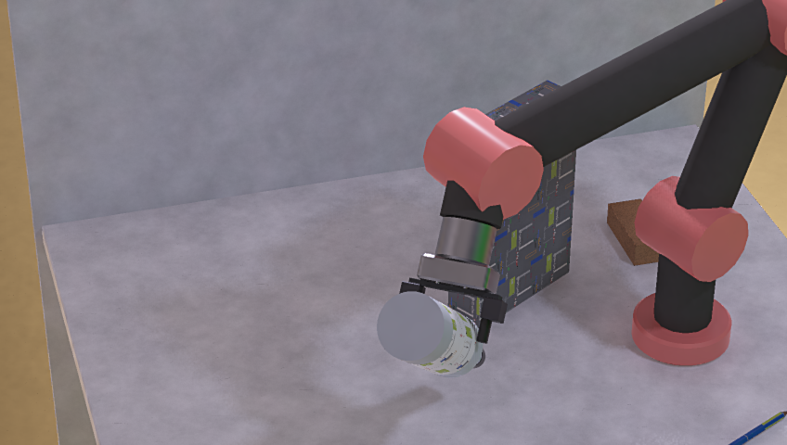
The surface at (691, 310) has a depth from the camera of two hundred fifty-nine centimetres.
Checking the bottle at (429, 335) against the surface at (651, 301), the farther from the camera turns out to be the surface at (651, 301).
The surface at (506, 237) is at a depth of two hundred sixty-three centimetres.
